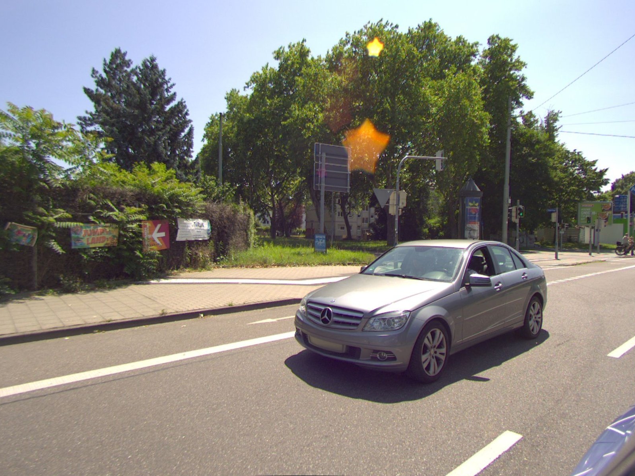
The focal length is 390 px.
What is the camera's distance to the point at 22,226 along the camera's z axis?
7811 millimetres

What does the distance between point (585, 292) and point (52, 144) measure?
13403 millimetres

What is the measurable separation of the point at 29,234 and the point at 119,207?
2.25 metres

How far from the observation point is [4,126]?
26.4 ft

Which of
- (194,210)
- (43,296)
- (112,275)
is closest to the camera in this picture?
(43,296)

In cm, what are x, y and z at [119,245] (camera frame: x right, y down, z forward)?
(-505, 18, 985)

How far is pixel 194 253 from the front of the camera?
13083 millimetres

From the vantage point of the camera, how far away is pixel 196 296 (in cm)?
854

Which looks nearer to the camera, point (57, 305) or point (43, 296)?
point (57, 305)

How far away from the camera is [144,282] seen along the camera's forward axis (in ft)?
33.3

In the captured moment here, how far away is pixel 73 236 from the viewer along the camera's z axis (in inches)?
348

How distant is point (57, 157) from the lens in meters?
8.25

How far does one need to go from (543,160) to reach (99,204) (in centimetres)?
4880

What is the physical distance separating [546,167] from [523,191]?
150 inches

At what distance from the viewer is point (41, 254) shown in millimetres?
8314

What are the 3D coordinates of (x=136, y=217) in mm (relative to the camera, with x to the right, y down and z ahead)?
(-4639, -512, 9931)

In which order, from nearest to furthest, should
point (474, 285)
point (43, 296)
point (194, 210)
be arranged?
1. point (474, 285)
2. point (43, 296)
3. point (194, 210)

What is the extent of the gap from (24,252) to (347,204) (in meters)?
67.5

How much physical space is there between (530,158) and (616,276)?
34.8m

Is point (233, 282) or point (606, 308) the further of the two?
point (233, 282)

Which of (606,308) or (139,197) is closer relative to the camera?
(606,308)

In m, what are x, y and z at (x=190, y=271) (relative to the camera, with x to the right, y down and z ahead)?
(-4.08, 1.02, 12.46)

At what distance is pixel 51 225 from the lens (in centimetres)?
842
